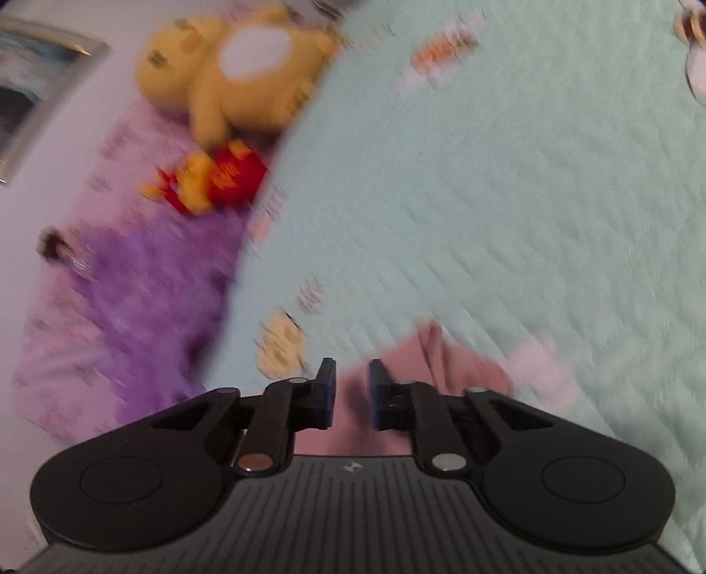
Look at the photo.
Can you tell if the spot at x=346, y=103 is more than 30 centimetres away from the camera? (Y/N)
Y.
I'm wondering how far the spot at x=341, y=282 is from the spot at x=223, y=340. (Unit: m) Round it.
About 0.31 metres.
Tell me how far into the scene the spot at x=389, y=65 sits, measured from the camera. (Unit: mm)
About 383 millimetres.
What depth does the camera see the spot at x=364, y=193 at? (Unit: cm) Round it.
About 30 centimetres.
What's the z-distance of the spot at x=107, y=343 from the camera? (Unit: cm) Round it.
About 64 centimetres.
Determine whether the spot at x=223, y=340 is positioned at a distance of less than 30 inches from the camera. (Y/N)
Y.
